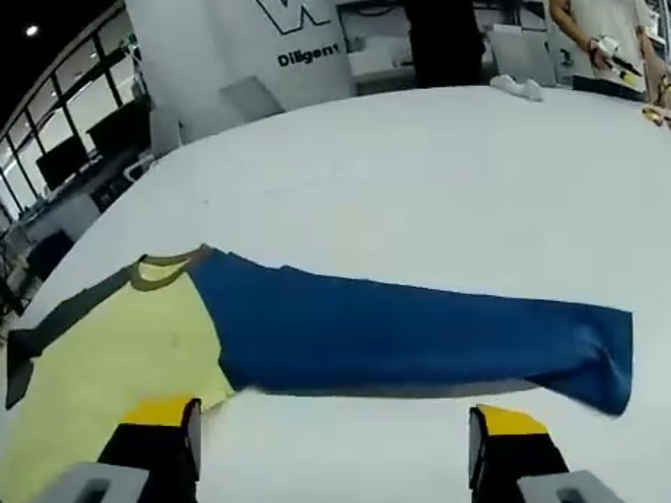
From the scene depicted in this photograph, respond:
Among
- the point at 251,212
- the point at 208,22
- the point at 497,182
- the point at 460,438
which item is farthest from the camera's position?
the point at 208,22

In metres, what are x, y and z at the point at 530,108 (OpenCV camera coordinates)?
(0.476, -0.356, 0.581)

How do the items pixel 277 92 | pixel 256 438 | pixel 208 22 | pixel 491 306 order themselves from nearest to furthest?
1. pixel 256 438
2. pixel 491 306
3. pixel 208 22
4. pixel 277 92

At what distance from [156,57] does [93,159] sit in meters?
1.404

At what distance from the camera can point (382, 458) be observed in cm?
14.8

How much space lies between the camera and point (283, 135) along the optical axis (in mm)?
710

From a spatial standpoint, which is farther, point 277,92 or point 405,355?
point 277,92

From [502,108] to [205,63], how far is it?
2.283m

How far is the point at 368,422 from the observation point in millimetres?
169

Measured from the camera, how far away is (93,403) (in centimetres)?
20.4

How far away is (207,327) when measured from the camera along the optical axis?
25.5cm

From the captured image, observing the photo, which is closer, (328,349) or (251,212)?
(328,349)

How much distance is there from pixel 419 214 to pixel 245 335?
0.217 m

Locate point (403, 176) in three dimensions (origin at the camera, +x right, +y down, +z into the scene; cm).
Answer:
(9.3, -10.2, 40.2)

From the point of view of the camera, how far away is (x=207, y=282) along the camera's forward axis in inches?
12.06

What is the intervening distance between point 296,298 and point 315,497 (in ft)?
0.536

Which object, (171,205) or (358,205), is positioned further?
(171,205)

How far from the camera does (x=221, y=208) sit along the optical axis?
0.457 meters

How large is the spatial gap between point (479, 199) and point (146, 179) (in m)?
0.930

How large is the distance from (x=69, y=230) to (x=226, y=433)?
2499 mm

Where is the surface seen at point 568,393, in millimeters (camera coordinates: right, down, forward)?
(153, 89, 141)

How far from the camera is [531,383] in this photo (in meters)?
0.157

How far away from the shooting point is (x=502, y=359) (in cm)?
17.0
